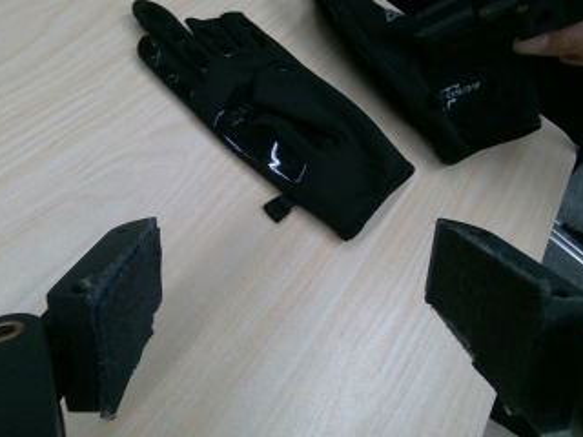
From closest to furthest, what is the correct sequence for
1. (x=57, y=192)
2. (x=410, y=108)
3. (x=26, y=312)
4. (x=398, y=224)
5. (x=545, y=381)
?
(x=545, y=381), (x=26, y=312), (x=57, y=192), (x=398, y=224), (x=410, y=108)

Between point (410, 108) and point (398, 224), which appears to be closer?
point (398, 224)

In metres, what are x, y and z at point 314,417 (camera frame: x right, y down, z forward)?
(0.011, 0.100, 0.199)

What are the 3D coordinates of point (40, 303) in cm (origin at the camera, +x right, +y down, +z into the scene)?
(-12.0, 4.0, 17.9)

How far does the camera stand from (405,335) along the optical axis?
0.235 meters

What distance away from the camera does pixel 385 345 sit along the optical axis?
0.229m

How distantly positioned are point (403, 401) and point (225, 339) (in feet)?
0.337

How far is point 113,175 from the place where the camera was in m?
0.219

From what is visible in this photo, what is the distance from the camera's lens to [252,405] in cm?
19.2

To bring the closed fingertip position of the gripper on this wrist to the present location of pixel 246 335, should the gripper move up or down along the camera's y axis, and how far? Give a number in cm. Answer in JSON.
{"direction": "down", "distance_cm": 5.4}

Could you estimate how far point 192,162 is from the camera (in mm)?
239

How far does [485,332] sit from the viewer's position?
84mm

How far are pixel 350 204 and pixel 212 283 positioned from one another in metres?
0.096

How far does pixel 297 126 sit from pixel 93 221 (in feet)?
0.457

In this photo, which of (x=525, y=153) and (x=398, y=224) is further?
(x=525, y=153)

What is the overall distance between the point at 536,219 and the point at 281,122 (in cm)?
21.0

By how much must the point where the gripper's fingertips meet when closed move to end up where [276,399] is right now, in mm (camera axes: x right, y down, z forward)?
(-9, 83, 83)

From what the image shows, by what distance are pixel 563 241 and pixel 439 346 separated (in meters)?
1.259

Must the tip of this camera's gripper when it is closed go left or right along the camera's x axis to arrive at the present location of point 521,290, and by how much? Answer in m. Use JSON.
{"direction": "right", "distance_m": 0.041}

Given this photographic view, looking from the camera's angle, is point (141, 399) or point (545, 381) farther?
point (141, 399)

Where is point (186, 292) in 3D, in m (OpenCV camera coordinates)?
(-0.055, 0.039, 0.204)

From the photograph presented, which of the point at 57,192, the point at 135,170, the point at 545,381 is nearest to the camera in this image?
the point at 545,381

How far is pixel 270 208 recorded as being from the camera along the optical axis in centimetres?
24.0

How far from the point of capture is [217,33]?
10.92 inches

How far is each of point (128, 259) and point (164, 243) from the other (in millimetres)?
139

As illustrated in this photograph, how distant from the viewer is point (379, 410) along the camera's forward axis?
211mm

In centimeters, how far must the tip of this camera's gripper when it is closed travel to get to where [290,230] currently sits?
12.7
